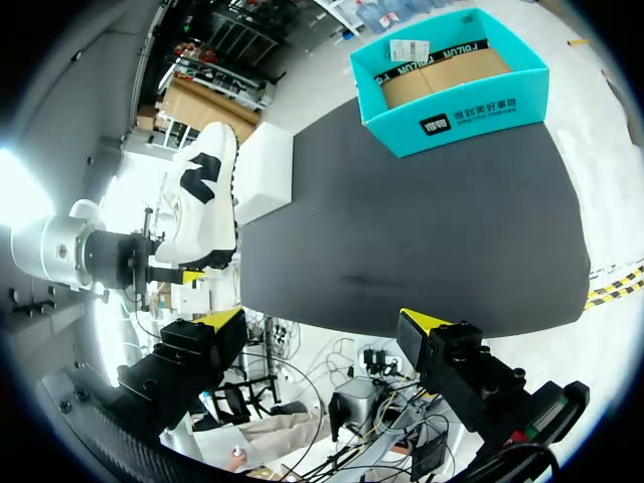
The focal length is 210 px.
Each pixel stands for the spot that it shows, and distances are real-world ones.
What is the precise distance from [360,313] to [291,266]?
0.30 m

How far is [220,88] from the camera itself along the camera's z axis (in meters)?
2.54

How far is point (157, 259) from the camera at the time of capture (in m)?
0.22

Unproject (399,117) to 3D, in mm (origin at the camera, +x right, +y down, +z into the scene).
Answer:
(138, -219, 326)

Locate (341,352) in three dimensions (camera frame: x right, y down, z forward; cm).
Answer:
(12.9, 84.2, 139.2)

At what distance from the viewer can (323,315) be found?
567 mm

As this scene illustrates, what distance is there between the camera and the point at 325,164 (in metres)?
0.65

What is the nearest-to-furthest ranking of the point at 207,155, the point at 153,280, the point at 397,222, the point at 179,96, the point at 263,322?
the point at 153,280
the point at 207,155
the point at 397,222
the point at 263,322
the point at 179,96

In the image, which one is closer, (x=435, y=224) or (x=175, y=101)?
(x=435, y=224)

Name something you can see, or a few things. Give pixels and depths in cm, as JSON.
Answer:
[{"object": "white box", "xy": [264, 171], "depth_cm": 66.6}, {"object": "shoebox", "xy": [453, 125], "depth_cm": 31.7}, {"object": "shoe", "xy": [202, 201], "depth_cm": 26.1}]

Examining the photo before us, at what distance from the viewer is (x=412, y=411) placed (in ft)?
2.62

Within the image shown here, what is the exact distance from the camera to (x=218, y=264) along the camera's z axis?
0.28 m

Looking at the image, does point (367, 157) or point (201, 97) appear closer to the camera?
point (367, 157)

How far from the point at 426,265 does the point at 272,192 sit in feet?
1.69

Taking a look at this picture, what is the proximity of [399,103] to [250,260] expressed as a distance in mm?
829

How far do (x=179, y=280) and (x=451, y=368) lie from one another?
1.054 ft

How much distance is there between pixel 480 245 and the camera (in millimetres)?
322

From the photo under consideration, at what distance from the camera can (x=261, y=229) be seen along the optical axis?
0.86 metres
